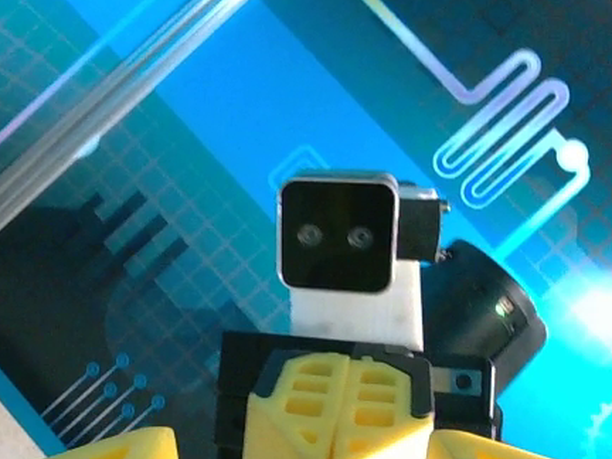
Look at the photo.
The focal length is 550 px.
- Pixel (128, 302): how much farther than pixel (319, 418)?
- around 59.6 centimeters
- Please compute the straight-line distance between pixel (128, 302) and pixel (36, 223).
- around 17.1 centimeters
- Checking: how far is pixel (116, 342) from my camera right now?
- around 73.3 centimeters
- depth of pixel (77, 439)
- around 72.2 centimeters
